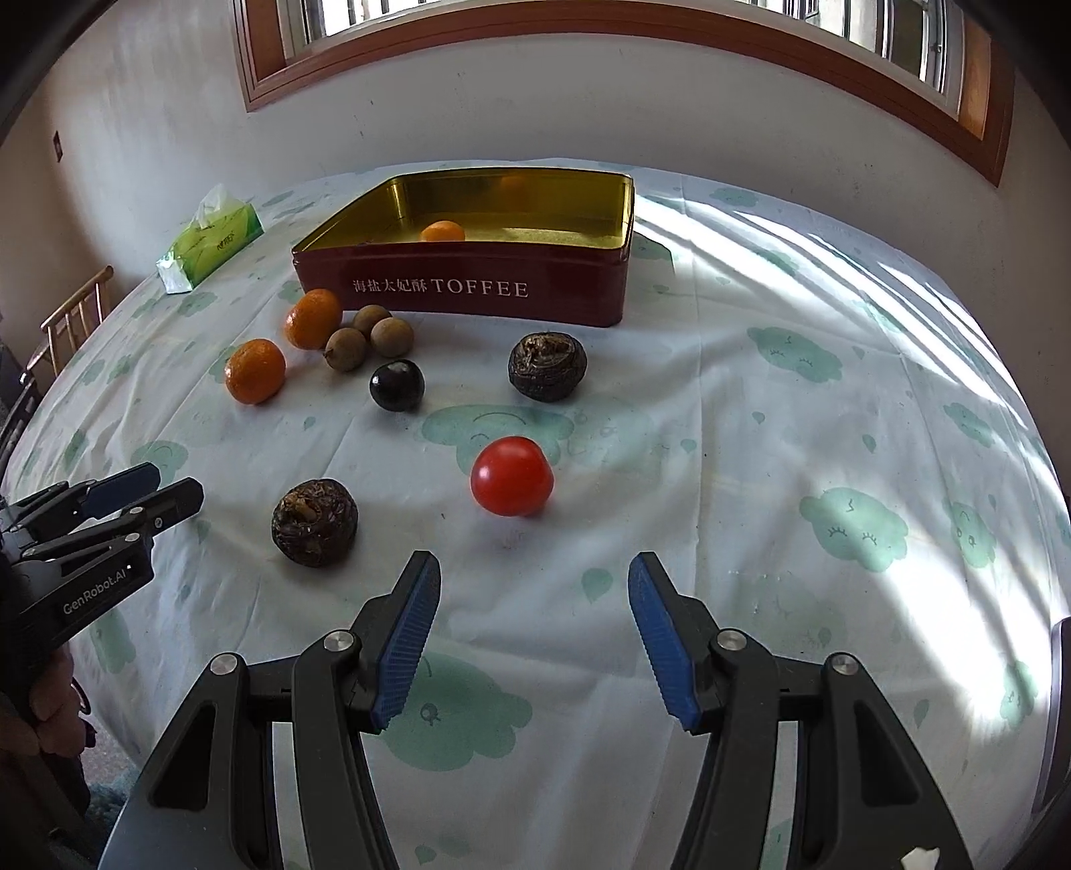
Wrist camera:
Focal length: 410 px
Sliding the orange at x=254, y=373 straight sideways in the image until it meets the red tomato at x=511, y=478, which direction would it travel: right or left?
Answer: right
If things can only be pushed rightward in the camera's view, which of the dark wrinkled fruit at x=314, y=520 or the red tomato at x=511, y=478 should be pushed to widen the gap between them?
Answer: the red tomato
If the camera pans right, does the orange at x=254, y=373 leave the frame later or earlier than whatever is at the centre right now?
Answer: earlier
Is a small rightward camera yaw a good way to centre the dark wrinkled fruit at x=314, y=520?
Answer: no
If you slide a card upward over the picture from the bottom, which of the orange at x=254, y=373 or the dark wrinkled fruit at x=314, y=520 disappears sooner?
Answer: the dark wrinkled fruit
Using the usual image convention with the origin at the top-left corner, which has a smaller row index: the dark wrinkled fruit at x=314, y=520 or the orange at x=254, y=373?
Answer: the orange
